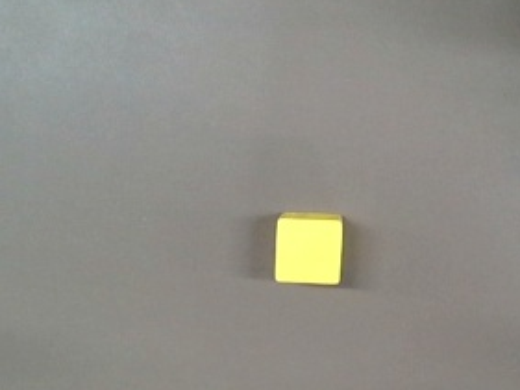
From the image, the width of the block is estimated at 5.2 centimetres.
